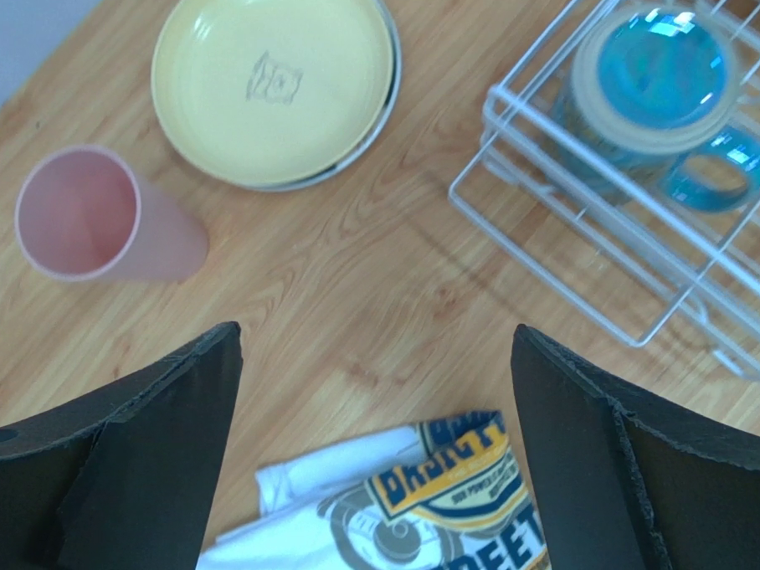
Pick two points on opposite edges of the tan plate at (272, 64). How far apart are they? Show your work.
True size ≈ 20.0 cm
Edge pixels: (151, 77), (392, 77)
Size in pixels = 392 − 151 = 241 px
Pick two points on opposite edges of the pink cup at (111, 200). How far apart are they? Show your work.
True size ≈ 8.2 cm
Edge pixels: (111, 150), (112, 279)
Size in pixels = √((112 − 111)² + (279 − 150)²) = 129 px
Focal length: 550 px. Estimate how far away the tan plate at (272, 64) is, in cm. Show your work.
Depth = focal length × true size / size in pixels = 550 × 20.0 / 241 = 45.6 cm
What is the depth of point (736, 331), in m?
0.402
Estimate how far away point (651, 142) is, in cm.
27.1
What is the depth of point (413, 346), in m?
0.431
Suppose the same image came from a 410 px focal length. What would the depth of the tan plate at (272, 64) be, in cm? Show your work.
Depth = focal length × true size / size in pixels = 410 × 20.0 / 241 = 34.0 cm
